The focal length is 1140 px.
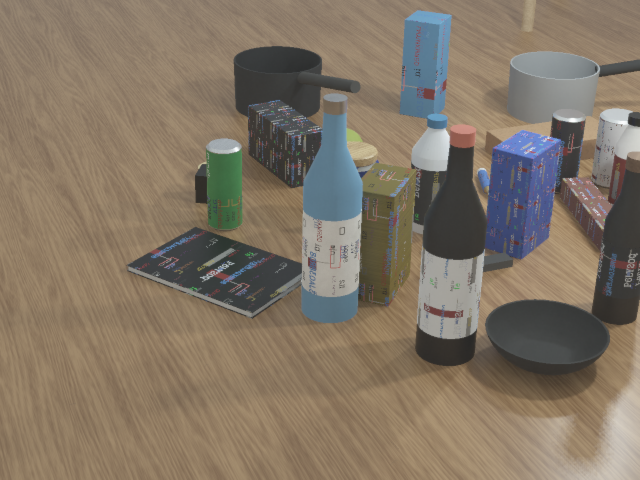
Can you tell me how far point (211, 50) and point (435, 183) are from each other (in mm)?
989

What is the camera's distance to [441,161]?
1.689 metres

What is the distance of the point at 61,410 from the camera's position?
1322 millimetres

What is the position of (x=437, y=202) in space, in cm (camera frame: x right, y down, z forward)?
(13.9, -4.4, 135.0)

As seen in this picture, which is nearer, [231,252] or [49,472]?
[49,472]

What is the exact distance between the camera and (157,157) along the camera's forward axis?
199.2cm

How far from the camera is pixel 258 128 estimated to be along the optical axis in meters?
1.951

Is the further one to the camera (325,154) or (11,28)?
(11,28)

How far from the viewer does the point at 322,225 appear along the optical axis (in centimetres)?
144.4

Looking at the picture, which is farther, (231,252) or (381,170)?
(231,252)

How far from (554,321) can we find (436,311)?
0.619ft

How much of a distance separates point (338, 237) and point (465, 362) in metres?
0.224

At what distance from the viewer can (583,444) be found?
128.5 centimetres

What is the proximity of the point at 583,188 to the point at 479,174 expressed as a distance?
184 mm

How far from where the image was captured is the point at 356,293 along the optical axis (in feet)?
4.966

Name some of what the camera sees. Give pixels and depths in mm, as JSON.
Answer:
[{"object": "block", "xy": [497, 262], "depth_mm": 1644}, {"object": "bottle", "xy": [452, 260], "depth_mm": 1354}]

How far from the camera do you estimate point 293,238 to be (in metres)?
1.725

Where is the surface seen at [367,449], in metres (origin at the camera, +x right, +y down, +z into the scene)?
(0.053, 0.233, 1.269)
